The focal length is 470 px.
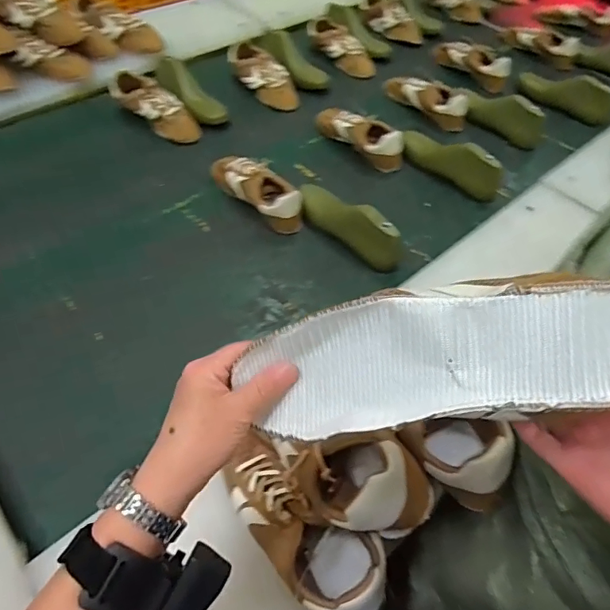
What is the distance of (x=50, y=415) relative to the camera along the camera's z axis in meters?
0.626

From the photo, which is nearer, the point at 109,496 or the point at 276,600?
the point at 109,496

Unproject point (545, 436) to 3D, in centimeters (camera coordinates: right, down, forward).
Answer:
(16.1, 8.8, 31.7)

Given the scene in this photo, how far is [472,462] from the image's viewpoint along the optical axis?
0.425 meters

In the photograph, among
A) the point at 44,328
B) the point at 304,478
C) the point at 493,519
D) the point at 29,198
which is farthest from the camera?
the point at 29,198

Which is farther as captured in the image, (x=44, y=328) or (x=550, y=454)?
(x=44, y=328)

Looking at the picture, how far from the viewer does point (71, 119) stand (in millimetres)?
1023

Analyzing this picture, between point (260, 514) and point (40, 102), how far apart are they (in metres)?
1.016

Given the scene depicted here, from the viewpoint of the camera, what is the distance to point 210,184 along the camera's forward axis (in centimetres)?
94.1

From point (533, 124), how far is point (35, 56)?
1.088 meters

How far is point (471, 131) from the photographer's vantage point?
1.106 m

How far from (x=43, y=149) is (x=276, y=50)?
1.932ft

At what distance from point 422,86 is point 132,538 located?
1.104 m

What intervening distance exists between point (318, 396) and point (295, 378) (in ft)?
0.065

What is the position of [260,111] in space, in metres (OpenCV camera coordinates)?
(-0.100, -0.437, 1.072)

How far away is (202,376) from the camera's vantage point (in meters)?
0.316

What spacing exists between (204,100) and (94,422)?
2.379ft

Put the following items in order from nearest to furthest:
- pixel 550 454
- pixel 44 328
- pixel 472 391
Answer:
pixel 472 391 → pixel 550 454 → pixel 44 328

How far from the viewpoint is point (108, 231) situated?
82.0 centimetres

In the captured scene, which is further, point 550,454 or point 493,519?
point 493,519

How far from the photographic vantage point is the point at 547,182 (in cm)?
93.4

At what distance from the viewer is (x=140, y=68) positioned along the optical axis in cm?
109.7

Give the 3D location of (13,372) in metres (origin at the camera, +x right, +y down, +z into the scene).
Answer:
(-0.404, 0.093, 0.656)
